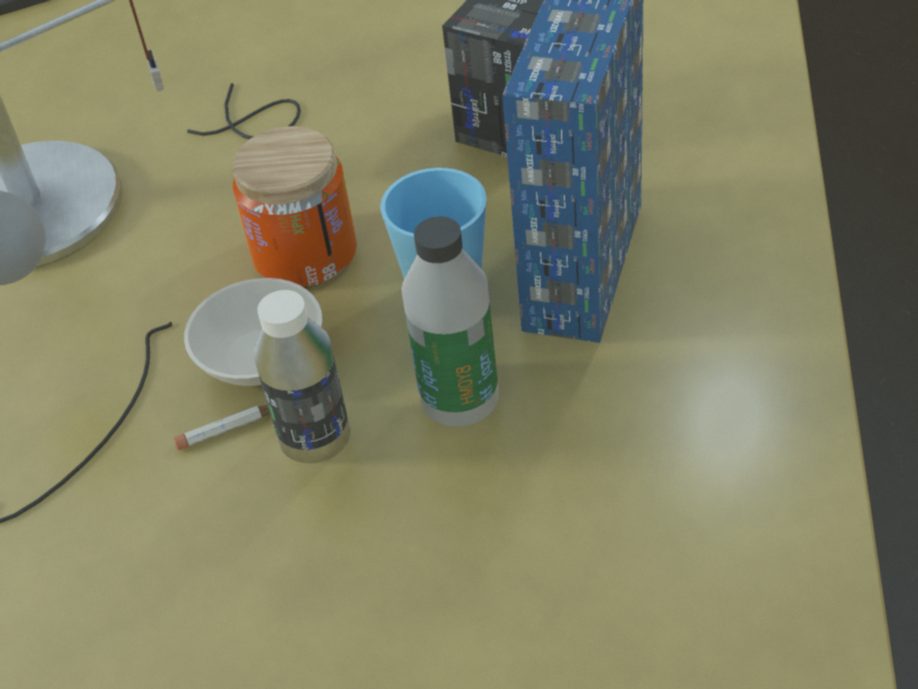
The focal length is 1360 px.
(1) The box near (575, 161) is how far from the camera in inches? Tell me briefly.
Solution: Depth: 34.4 inches.
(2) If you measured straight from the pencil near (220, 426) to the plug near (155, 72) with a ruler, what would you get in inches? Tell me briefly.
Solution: About 12.6 inches, straight-line.
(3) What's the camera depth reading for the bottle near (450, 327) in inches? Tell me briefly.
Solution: Close to 34.6 inches.
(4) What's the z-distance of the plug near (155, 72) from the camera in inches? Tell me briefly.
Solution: It's roughly 43.2 inches from the lens.
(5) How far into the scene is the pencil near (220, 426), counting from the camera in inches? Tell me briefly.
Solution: Roughly 37.8 inches.
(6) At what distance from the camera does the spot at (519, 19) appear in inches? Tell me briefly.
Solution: Around 42.5 inches.
